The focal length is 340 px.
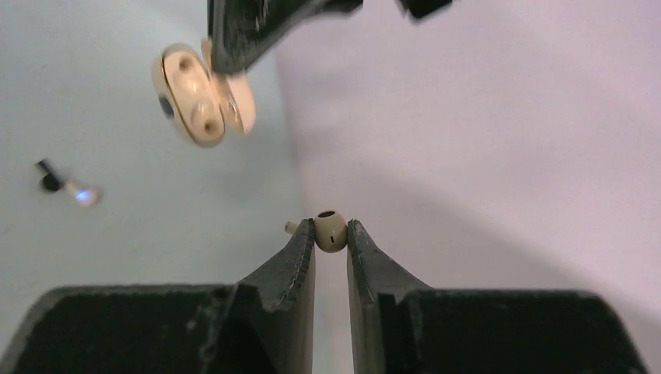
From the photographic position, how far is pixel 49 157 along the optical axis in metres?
0.312

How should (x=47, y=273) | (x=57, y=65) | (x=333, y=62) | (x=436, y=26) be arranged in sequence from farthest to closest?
(x=333, y=62)
(x=436, y=26)
(x=57, y=65)
(x=47, y=273)

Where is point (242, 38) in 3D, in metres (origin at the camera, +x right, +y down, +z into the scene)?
(-0.046, -0.075, 0.168)

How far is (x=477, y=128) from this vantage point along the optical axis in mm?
552

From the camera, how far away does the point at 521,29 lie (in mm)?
521

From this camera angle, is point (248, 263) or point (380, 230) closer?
point (248, 263)

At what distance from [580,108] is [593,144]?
56mm

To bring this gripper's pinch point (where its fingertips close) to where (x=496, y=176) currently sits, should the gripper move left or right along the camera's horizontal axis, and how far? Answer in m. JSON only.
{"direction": "right", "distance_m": 0.266}

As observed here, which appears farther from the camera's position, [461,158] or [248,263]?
[461,158]

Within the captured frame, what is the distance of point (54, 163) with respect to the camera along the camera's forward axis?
1.032 ft

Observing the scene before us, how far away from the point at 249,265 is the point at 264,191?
0.442ft

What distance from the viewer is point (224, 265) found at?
1.544 ft

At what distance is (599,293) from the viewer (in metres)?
0.483

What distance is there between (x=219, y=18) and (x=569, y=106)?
1.733ft

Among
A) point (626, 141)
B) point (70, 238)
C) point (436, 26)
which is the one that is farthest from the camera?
point (436, 26)

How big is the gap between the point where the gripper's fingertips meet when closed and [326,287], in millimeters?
549

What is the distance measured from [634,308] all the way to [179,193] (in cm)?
64.6

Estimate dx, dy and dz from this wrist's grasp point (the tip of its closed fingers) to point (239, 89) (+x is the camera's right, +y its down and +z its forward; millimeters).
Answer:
(-49, -69, 27)

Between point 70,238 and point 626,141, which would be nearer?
point 70,238

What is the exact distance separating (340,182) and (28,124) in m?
0.461

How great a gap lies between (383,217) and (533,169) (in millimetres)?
255

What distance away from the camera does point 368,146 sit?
24.85 inches

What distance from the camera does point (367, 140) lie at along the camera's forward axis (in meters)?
0.632

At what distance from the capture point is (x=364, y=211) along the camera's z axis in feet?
2.089

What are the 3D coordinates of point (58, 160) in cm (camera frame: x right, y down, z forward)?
(-26.4, -2.7, 31.8)

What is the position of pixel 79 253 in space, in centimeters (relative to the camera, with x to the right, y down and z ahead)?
(-24.2, 6.2, 31.7)

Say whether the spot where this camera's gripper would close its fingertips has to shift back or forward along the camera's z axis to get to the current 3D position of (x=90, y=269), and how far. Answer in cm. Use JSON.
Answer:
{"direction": "forward", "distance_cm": 17.3}
